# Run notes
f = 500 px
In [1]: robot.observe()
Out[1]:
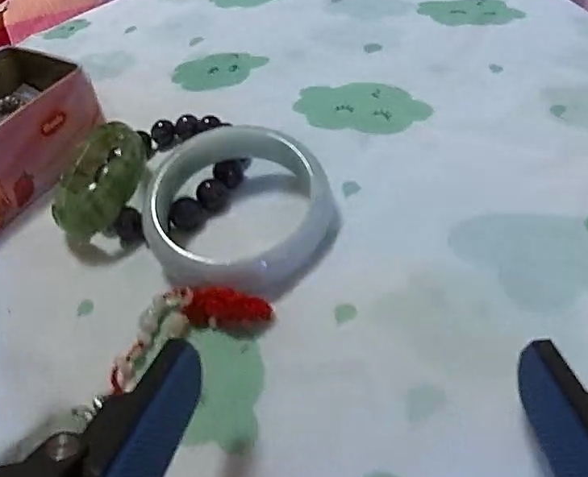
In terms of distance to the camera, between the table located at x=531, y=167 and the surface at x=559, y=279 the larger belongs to the table located at x=531, y=167.
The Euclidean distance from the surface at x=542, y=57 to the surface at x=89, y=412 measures twenty-seven centimetres.
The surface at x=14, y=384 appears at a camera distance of sixteen centimetres.
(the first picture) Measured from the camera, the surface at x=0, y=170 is twenty-two centimetres away.
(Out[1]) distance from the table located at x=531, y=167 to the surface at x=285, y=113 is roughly twelve centimetres
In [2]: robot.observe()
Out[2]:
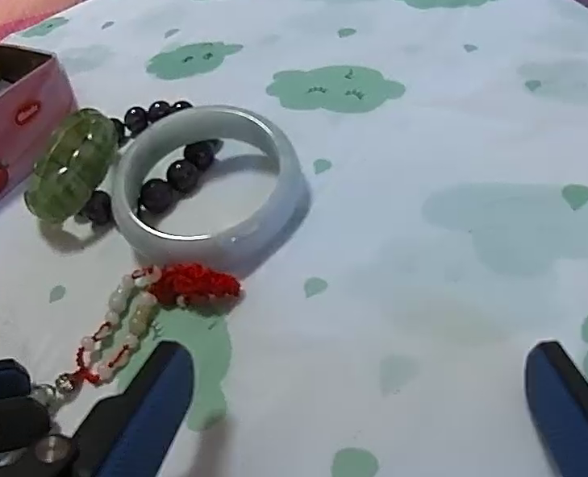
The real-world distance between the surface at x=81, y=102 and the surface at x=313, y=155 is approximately seventeen centimetres.
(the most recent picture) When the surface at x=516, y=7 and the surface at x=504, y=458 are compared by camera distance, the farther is the surface at x=516, y=7.
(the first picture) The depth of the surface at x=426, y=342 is fourteen centimetres.
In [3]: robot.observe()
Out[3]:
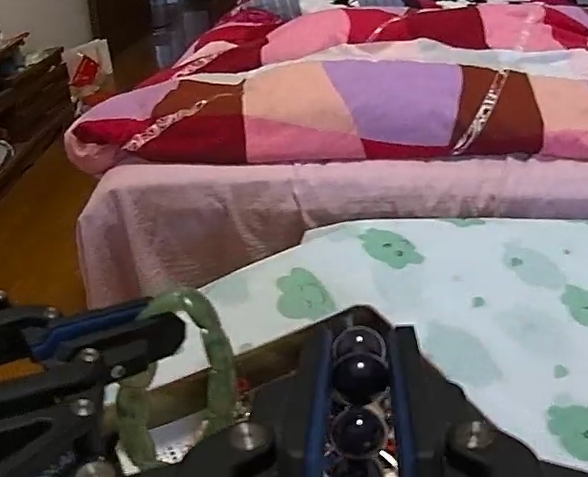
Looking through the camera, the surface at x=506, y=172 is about eighty-two centimetres away.
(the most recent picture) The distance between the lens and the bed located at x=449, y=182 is eighty-two centimetres.
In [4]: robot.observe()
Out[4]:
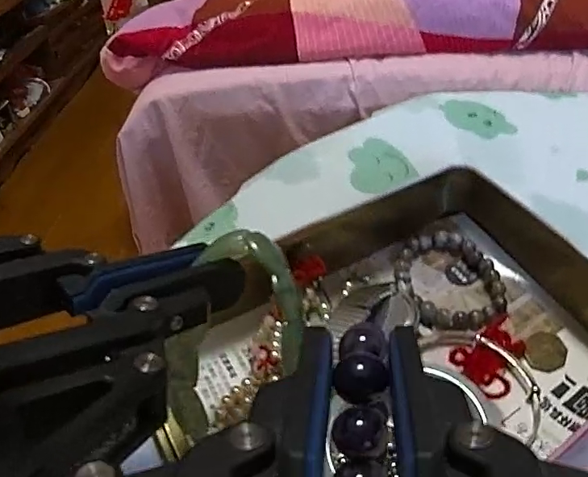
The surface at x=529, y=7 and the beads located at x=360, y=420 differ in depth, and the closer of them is the beads located at x=360, y=420.
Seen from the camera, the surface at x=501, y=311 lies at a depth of twenty-three centimetres.
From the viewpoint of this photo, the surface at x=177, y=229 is ninety-seven centimetres away.
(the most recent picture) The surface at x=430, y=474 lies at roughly seven centimetres from the camera.
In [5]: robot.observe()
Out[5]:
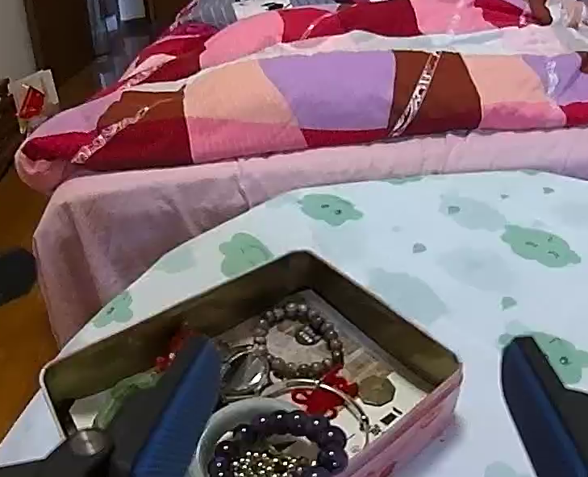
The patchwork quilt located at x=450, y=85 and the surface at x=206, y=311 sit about seventy-five centimetres from each other.
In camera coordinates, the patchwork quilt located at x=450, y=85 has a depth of eighty-eight centimetres.
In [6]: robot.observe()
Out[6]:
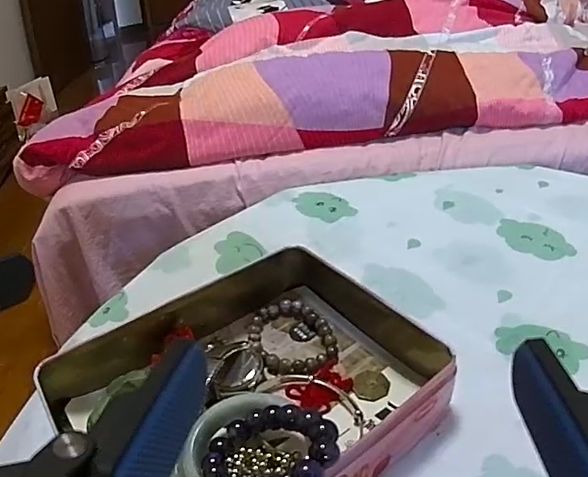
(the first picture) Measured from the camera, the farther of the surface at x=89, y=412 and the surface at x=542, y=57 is the surface at x=542, y=57.
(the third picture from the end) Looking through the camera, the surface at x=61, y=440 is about eight centimetres away.
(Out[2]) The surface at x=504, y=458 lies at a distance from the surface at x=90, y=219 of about eighteen centimetres.
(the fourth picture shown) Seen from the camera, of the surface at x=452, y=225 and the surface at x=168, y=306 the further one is the surface at x=452, y=225.
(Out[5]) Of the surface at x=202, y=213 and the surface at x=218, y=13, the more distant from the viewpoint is the surface at x=218, y=13.
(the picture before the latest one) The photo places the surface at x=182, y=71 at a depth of one hundred ten centimetres.
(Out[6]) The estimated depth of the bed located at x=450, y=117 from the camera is eighty-eight centimetres.
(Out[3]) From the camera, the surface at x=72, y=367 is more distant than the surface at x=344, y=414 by three centimetres.
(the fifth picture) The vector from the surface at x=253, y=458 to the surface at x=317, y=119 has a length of seventy-one centimetres.
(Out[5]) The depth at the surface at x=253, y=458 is twenty-four centimetres.
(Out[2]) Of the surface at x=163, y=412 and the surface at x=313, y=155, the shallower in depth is the surface at x=163, y=412.
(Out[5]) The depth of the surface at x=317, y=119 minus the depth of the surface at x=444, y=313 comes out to fifty-three centimetres.
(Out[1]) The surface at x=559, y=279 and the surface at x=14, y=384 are twenty centimetres apart.
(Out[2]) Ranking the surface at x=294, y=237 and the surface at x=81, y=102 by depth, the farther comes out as the surface at x=81, y=102.
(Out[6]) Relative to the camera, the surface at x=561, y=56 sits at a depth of ninety-six centimetres.
